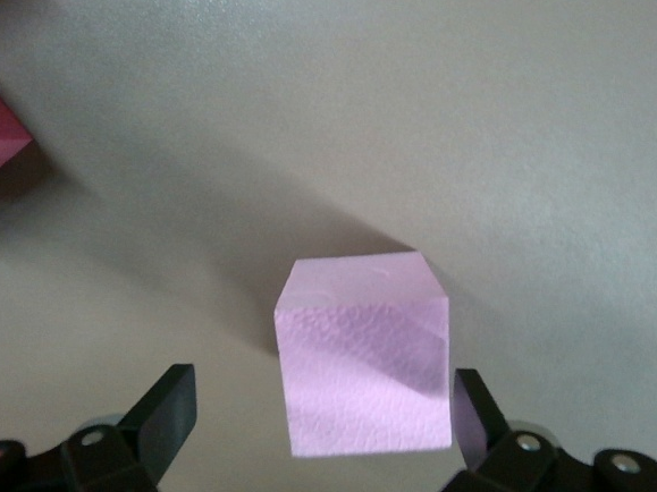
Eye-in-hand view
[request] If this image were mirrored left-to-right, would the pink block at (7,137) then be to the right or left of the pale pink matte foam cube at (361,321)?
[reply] right
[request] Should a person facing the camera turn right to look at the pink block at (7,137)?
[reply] yes
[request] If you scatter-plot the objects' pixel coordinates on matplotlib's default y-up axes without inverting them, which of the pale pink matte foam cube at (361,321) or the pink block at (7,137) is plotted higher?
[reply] the pale pink matte foam cube
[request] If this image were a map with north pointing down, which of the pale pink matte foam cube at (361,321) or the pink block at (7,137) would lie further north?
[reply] the pale pink matte foam cube
